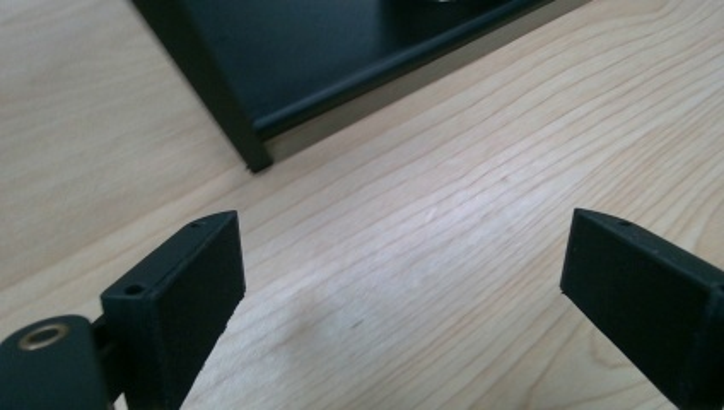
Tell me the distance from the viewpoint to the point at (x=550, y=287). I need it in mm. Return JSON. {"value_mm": 111}
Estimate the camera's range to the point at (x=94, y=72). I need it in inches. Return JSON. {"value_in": 6.1}
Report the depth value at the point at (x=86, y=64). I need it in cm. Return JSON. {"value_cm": 15.6}
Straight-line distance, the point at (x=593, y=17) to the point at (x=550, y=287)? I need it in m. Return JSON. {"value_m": 0.119}
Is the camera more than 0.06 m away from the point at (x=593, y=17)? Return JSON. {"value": true}
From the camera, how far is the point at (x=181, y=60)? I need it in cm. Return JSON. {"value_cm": 8.4}
